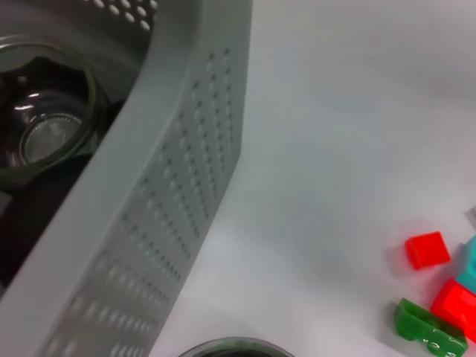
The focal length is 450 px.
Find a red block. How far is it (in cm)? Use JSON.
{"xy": [427, 251], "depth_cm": 22.5}
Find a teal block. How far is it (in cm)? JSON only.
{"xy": [466, 278], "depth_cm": 21.3}
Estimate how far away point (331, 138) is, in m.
0.26
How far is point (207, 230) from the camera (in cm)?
23.4
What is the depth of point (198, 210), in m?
0.19
